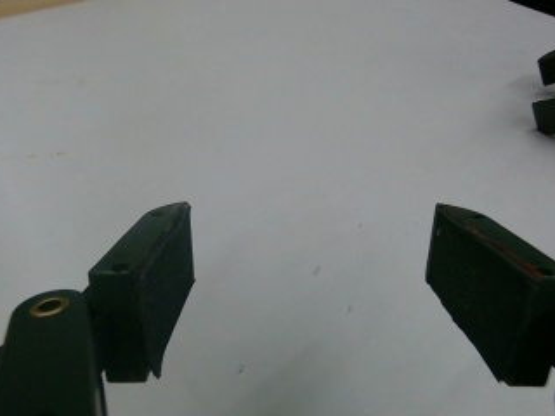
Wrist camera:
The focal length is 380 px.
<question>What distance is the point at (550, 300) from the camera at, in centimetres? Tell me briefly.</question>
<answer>From the viewpoint of this photo, the point at (550, 300) is 6.7 centimetres away.</answer>
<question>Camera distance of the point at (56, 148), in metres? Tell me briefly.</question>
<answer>The depth of the point at (56, 148) is 0.210 metres.</answer>
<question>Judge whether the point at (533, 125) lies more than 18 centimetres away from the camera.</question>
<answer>yep</answer>
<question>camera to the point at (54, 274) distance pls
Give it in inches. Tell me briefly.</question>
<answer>The distance between the lens and the point at (54, 274) is 6.3 inches.</answer>
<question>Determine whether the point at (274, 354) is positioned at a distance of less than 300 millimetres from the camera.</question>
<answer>yep</answer>
